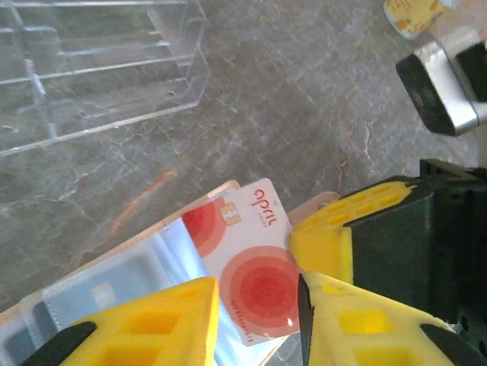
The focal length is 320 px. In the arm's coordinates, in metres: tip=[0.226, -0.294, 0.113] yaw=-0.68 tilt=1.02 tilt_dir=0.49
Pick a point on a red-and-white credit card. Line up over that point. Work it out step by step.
Red-and-white credit card: at (250, 269)
Spot straight below the gripper: (161, 307)
Offset right in the image ≈ 0.034 m
Offset up in the image ≈ 0.018 m
Image right, in the arm's axes = (cos(yaw), sin(yaw)) = (cos(-0.68), sin(-0.68)) = (0.778, -0.629)
Image up, in the arm's axes = (-sin(yaw), cos(yaw)) = (0.629, 0.778)
Move = offset right · image right + offset up · image up = 0.034 · (0.778, -0.629) + 0.018 · (0.629, 0.778) = (0.038, -0.007) m
Goal = tip + move = (0.226, -0.294) + (0.038, -0.007) = (0.264, -0.301) m
Length of the move = √(0.038² + (-0.007)²) = 0.039 m
Already lined up (within 0.02 m)? 0.039 ≥ 0.02, so no
